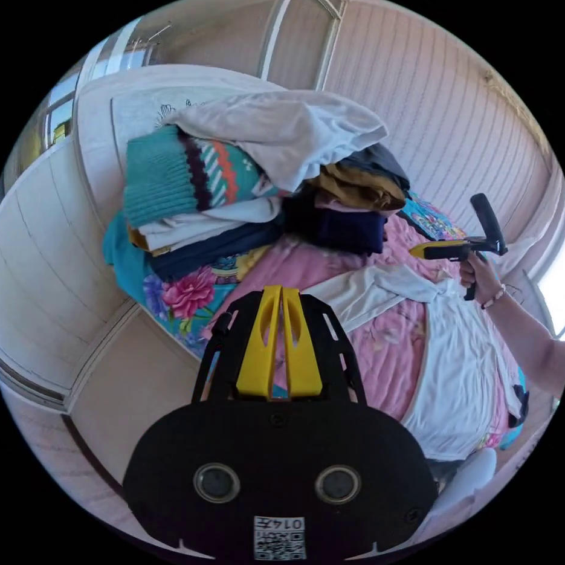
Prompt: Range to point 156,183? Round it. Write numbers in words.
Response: twenty centimetres

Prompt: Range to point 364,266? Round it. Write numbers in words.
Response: forty-eight centimetres

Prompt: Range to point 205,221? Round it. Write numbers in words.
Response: thirty-four centimetres

